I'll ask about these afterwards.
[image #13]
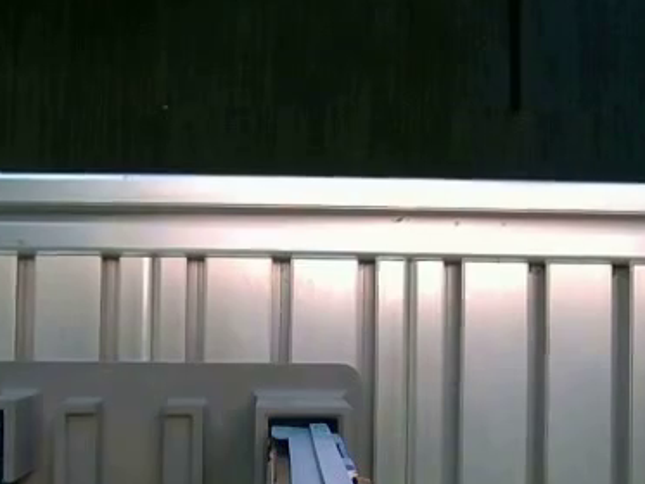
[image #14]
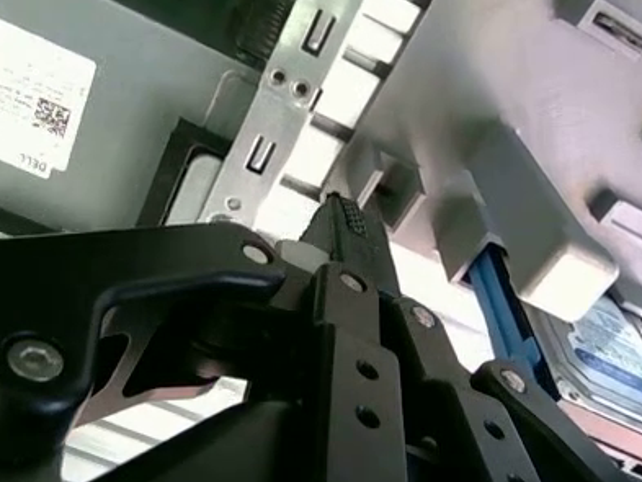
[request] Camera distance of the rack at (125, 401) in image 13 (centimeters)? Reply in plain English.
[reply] From the lens, the rack at (125, 401) in image 13 is about 29.6 cm away.
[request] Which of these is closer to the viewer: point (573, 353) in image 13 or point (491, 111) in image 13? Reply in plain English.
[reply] Of the two, point (573, 353) in image 13 and point (491, 111) in image 13, the one nearest the camera is point (573, 353) in image 13.
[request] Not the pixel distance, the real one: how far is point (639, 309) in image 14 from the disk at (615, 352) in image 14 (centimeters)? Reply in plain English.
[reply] The 3D distance between point (639, 309) in image 14 and the disk at (615, 352) in image 14 comes to 6.9 cm.
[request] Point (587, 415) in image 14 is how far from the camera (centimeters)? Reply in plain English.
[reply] Seen from the camera, point (587, 415) in image 14 lies at a depth of 25.6 cm.
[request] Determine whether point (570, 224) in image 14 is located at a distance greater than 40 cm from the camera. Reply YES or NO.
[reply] NO
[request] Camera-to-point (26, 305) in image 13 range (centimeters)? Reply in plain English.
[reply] Seen from the camera, point (26, 305) in image 13 lies at a depth of 30.9 cm.
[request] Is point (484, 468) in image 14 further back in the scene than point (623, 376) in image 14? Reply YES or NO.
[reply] NO
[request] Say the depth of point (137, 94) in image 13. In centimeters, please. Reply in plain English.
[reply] Point (137, 94) in image 13 lies at roughly 114.0 cm from the camera.
